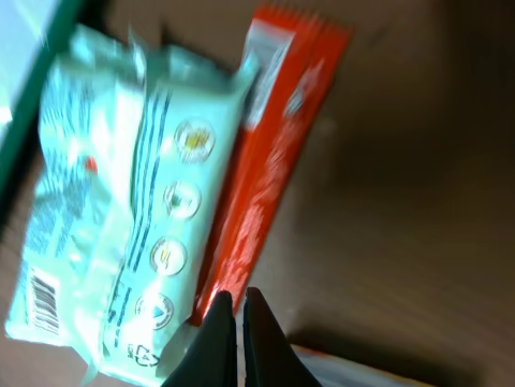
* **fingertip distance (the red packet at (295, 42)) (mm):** 93
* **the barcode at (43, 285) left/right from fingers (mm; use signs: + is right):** -70
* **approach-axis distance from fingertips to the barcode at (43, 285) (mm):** 30
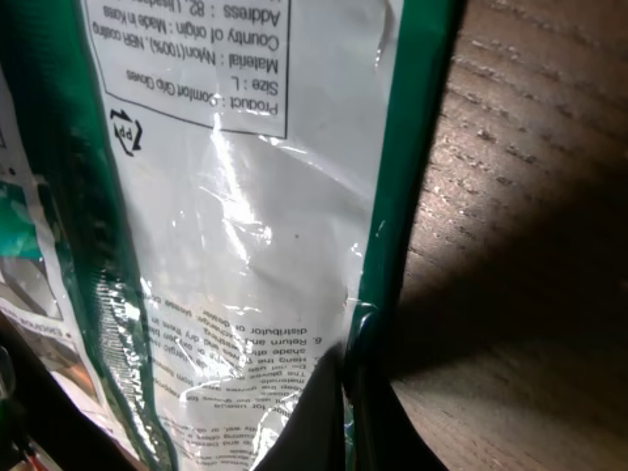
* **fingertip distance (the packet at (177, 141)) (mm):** 64
